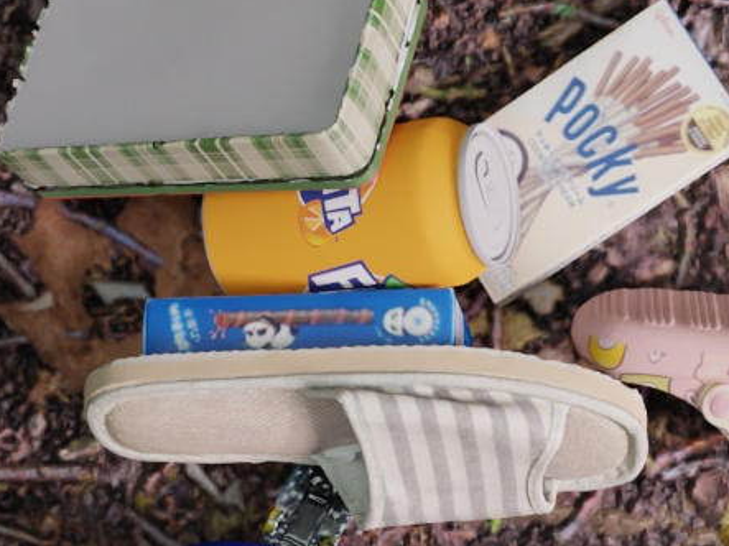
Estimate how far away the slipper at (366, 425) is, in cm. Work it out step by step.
Opposite edges: (93, 436), (649, 436)
True span parallel to the image plane ~ 26.6 cm
Span in pixels = 649 - 93 = 556 px
Focal length ~ 1510 px
Distance = focal length * true span / span in pixels = 1510 * 26.6 / 556 = 72.2 cm
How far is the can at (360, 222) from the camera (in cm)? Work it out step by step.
Opposite edges: (202, 230), (460, 200)
True span parallel to the image plane ~ 12.6 cm
Span in pixels = sqrt((460 - 202)**2 + (230 - 200)**2) = 260 px
Distance = focal length * true span / span in pixels = 1510 * 12.6 / 260 = 73.2 cm
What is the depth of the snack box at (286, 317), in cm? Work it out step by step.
Opposite edges: (143, 326), (463, 315)
True span parallel to the image plane ~ 16.0 cm
Span in pixels = sqrt((463 - 143)**2 + (326 - 315)**2) = 320 px
Distance = focal length * true span / span in pixels = 1510 * 16.0 / 320 = 75.5 cm
